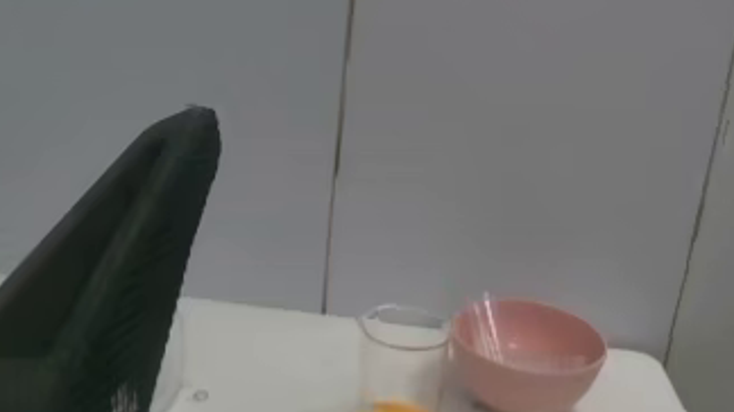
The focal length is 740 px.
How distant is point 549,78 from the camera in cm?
75.4

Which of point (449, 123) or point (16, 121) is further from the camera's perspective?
point (16, 121)

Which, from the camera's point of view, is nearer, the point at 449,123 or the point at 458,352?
the point at 458,352

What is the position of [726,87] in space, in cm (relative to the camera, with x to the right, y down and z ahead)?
(37.9, -12.5, 74.2)

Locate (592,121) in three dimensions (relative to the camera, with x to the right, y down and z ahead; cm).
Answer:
(24.1, -9.1, 76.5)

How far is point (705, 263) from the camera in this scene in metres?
0.80

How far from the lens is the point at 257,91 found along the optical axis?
2.599 feet

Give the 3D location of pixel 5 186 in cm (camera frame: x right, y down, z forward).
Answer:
(-40.5, -2.3, 86.2)

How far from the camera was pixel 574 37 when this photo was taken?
0.74 meters

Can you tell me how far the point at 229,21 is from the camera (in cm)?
77.3

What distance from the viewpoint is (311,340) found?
80.2 centimetres

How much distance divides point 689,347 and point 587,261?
166 mm

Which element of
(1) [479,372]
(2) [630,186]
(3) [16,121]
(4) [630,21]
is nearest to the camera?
(1) [479,372]

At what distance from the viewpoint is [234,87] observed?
79.4cm

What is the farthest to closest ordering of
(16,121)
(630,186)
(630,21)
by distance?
(16,121) > (630,186) > (630,21)

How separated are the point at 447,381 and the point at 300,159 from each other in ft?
0.92

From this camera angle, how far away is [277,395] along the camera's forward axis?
0.70m

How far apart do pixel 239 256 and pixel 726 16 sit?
58.6 centimetres

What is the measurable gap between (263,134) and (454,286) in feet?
0.89

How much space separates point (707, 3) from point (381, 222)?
0.41 metres

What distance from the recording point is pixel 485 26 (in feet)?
2.44

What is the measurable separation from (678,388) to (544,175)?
313 mm

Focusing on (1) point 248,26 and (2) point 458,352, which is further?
(1) point 248,26
